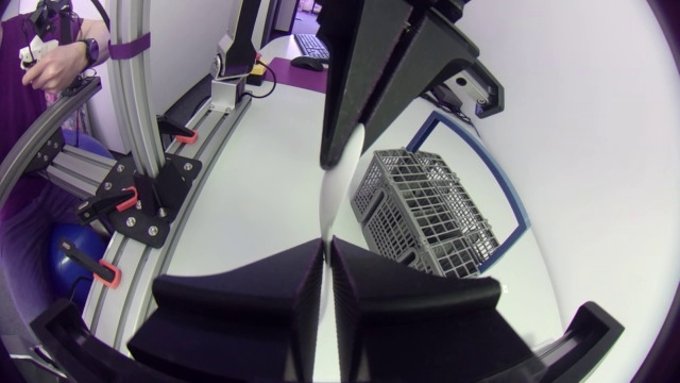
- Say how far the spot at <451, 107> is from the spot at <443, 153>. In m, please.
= 0.484
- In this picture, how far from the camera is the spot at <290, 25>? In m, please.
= 3.574
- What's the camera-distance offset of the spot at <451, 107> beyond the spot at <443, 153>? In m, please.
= 0.337
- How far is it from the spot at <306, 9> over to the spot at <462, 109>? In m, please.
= 4.488
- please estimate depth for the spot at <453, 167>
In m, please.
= 0.638
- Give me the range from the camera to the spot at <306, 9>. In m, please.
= 4.052
